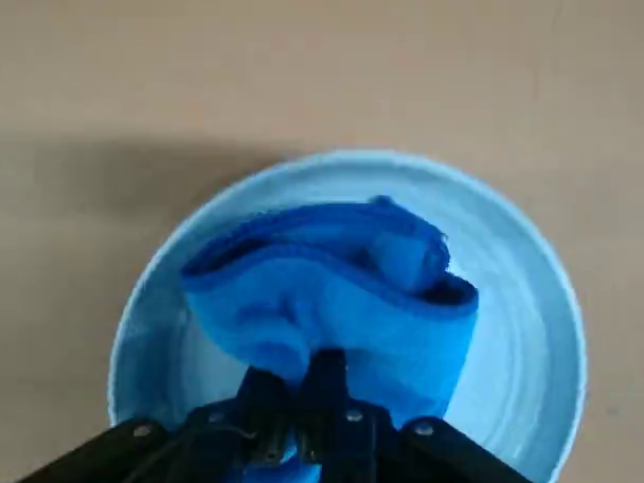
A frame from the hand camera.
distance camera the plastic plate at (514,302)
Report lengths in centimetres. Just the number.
18

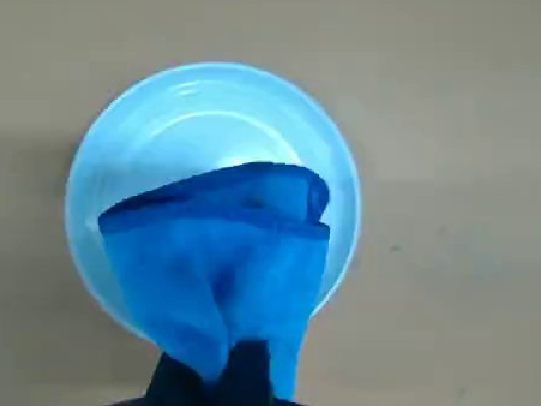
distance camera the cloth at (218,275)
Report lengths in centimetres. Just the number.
14

